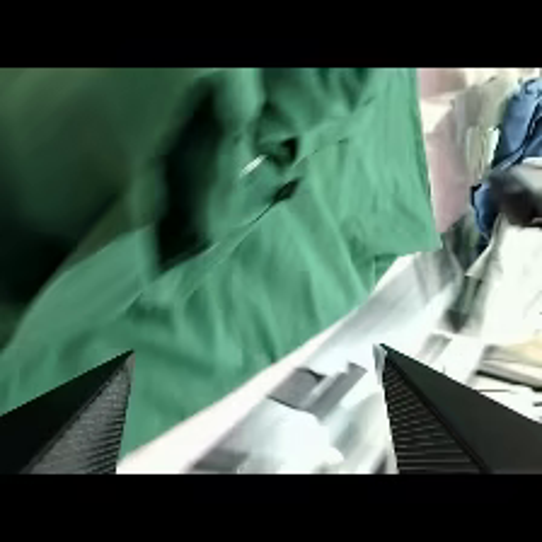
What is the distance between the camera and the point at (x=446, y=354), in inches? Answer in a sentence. In this image, the depth of the point at (x=446, y=354) is roughly 33.6 in.
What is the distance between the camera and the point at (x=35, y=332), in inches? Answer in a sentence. In this image, the depth of the point at (x=35, y=332) is roughly 10.7 in.
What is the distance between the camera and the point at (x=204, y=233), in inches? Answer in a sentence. In this image, the depth of the point at (x=204, y=233) is roughly 13.7 in.
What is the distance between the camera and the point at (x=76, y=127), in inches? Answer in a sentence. In this image, the depth of the point at (x=76, y=127) is roughly 10.2 in.
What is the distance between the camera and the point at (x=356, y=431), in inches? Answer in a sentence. In this image, the depth of the point at (x=356, y=431) is roughly 26.0 in.
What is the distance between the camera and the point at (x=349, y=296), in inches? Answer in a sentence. In this image, the depth of the point at (x=349, y=296) is roughly 21.0 in.
